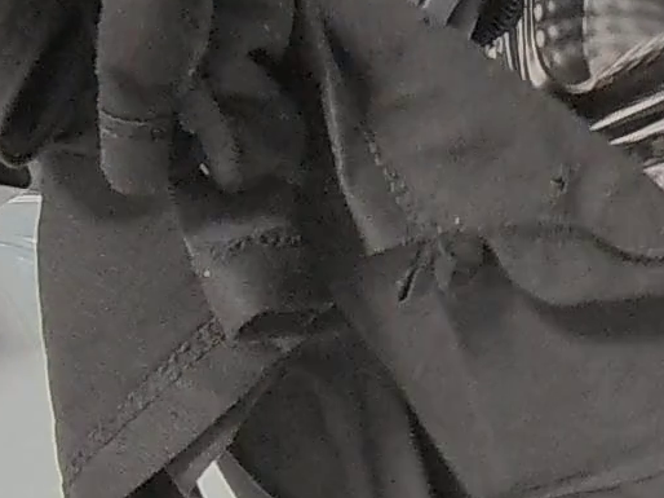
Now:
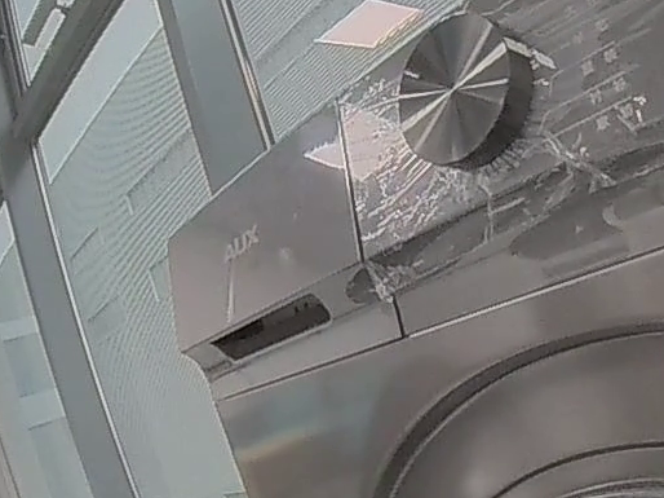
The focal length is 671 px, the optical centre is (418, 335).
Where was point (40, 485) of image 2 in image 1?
out of view
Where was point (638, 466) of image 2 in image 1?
out of view
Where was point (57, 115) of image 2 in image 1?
out of view
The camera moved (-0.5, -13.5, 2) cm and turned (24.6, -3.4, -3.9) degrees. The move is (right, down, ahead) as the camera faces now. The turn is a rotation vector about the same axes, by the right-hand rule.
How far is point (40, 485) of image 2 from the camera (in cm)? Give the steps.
Match in image 1: out of view, so can't triangulate
Estimated depth ≈ 286.0 cm
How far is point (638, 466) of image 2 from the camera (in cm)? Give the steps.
Match in image 1: out of view, so can't triangulate
Estimated depth ≈ 26.1 cm
